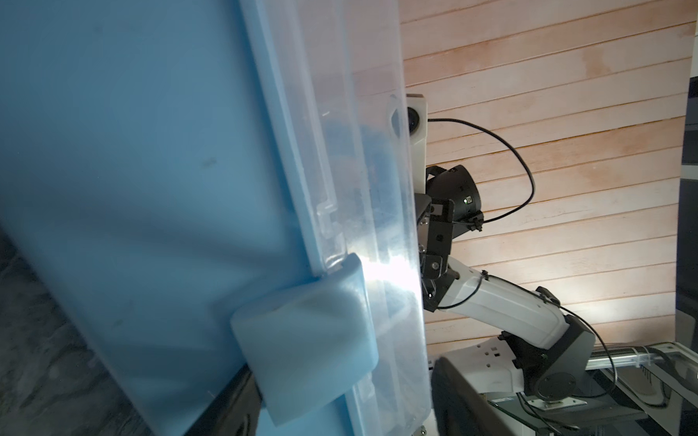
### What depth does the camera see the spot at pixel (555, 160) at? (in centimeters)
67.4

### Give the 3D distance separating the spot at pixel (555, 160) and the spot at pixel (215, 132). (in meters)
0.834

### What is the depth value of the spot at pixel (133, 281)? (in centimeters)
7.2

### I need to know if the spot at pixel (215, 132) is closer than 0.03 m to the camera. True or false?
false

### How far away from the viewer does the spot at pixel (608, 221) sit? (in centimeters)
69.8

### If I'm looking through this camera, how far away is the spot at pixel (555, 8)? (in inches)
24.0

